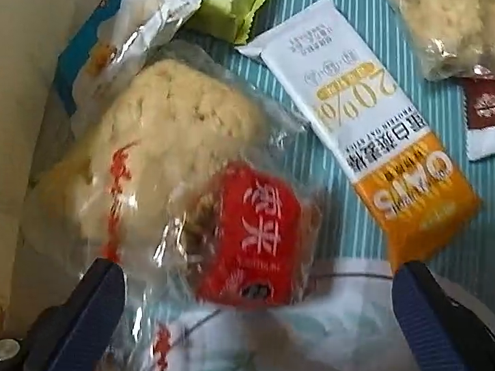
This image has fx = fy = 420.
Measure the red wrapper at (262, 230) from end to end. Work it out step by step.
Actual size ≈ 4.6 cm
Edge pixels: (244, 308), (275, 176)
Size in the image = √((275 − 244)² + (308 − 176)²) = 136 px
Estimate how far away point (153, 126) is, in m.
0.15
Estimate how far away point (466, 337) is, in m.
0.08
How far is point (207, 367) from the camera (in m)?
0.16
